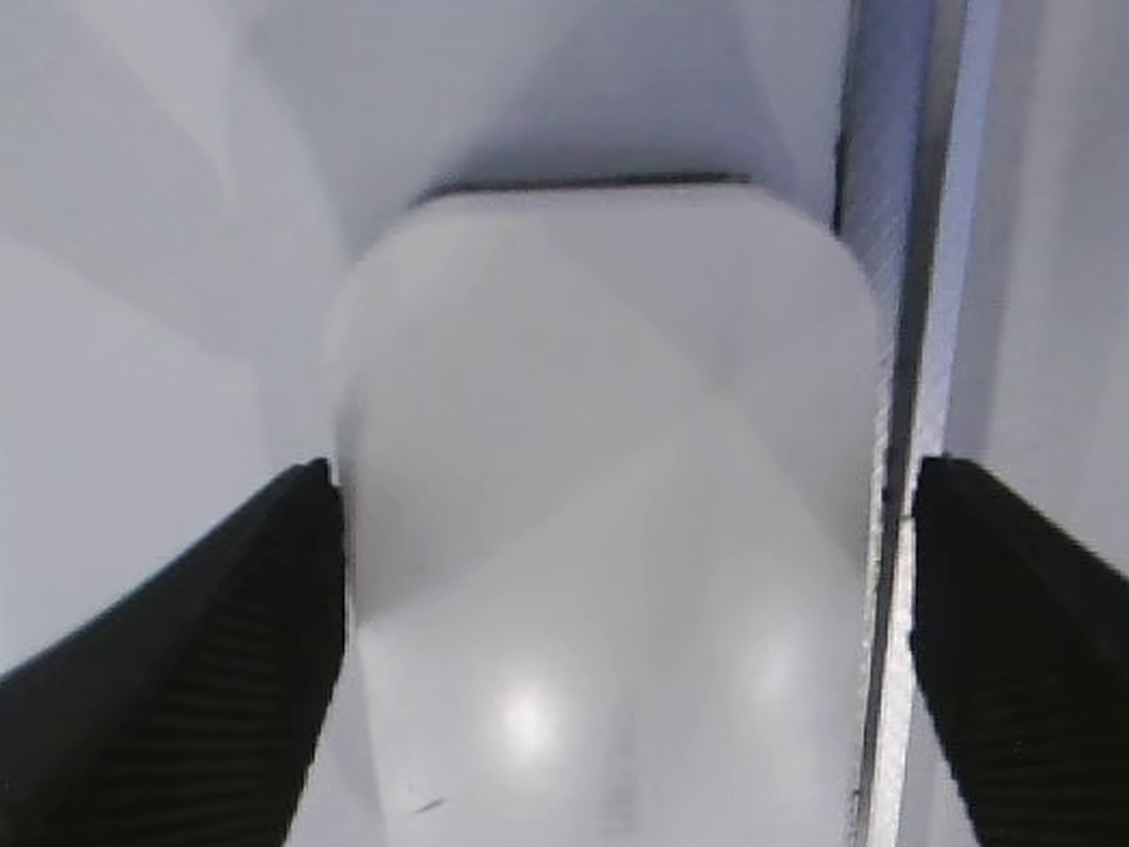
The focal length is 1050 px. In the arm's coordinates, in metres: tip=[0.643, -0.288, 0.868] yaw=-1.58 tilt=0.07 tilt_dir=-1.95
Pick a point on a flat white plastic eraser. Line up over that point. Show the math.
Flat white plastic eraser: at (610, 520)
Spot straight below the gripper: (622, 499)
Error right in the image ≈ -0.001 m
Error up in the image ≈ -0.003 m
Image right, in the arm's axes = (cos(yaw), sin(yaw)) = (cos(-1.58), sin(-1.58)) = (-0.009, -1.000)
Image up, in the arm's axes = (-sin(yaw), cos(yaw)) = (1.000, -0.009)
Move = error right · image right + error up · image up = -0.001 · (-0.009, -1.000) + (-0.003) · (1.000, -0.009) = (-0.003, 0.001) m
Goal = tip + move = (0.643, -0.288) + (-0.003, 0.001) = (0.640, -0.287) m
Length of the move = √((-0.003)² + 0.001²) = 0.003 m
Lined up to begin with (within 0.02 m)? 0.003 < 0.02, so yes
